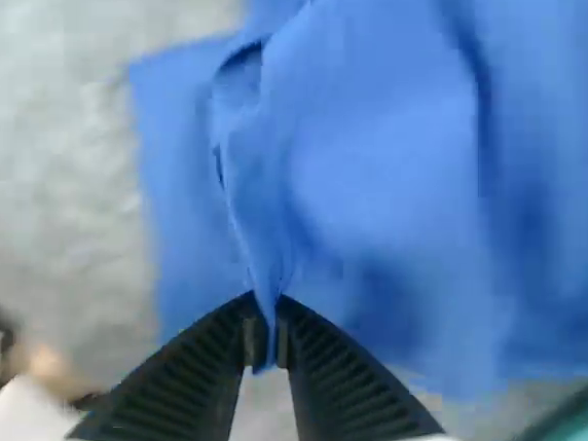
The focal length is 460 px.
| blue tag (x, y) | No blue tag visible. |
| pixel of the blue shirt | <396, 188> |
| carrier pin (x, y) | Not in view. |
